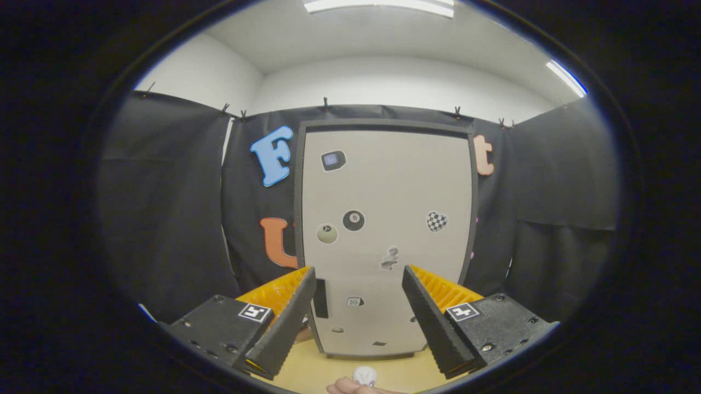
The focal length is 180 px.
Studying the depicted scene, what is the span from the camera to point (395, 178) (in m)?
0.31

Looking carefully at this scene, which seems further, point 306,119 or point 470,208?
point 306,119

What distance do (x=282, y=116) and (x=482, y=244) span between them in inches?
58.09

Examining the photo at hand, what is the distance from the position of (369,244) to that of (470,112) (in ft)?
4.84

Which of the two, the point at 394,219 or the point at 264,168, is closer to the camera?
the point at 394,219

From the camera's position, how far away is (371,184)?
31.1 centimetres

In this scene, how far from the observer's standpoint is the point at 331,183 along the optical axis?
12.30 inches

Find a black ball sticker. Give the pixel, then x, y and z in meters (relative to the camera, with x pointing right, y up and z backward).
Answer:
(354,220), at (-0.004, -0.034, -0.315)

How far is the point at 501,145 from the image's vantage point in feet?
2.71

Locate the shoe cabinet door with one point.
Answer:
[386, 235]

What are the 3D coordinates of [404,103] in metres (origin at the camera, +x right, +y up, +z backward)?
(0.358, 0.858, -1.096)

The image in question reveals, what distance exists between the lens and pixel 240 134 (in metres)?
0.86

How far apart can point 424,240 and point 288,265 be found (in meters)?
0.79

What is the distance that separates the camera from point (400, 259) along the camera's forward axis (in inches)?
12.43

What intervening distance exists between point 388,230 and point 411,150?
17.3 cm

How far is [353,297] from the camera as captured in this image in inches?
12.70

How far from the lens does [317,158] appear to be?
12.24 inches

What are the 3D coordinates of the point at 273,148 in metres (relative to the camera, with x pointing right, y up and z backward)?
(-0.454, 0.353, -0.865)

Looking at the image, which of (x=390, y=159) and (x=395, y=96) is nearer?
(x=390, y=159)
